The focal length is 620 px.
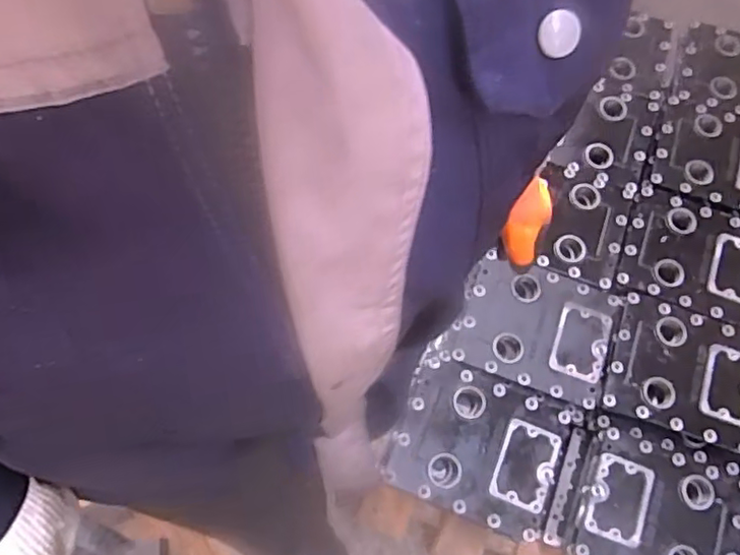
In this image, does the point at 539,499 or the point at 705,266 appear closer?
the point at 539,499

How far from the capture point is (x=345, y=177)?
0.497 ft

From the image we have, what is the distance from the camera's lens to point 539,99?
20.8 centimetres

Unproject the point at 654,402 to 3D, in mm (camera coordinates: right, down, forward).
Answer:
(481, 211, 993)

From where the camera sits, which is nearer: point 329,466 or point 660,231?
point 329,466

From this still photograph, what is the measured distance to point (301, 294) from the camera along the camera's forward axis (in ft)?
0.616

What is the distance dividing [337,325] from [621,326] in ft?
3.069

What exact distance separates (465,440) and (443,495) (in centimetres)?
9.0

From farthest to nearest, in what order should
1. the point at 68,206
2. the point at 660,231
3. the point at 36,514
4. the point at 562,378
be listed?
the point at 660,231
the point at 562,378
the point at 36,514
the point at 68,206

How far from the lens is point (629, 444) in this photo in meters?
0.975

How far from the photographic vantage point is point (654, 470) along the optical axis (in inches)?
37.18

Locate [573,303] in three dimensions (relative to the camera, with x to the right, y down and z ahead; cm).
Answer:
(35.6, 4.7, 104.3)

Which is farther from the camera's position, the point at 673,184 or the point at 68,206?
the point at 673,184

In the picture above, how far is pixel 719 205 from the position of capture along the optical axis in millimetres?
1122

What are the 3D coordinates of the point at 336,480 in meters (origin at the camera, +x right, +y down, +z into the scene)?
(-0.022, 0.146, 0.437)

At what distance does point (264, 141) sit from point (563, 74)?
11.2 centimetres

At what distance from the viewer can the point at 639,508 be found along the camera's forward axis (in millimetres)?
918

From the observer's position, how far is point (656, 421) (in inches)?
38.23

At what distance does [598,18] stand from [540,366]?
2.818 ft

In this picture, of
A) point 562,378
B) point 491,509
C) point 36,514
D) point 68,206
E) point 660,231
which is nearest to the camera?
point 68,206

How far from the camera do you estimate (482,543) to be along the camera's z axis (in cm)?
105.3

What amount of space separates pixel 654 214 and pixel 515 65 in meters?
1.042

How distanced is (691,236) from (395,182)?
1.108 m
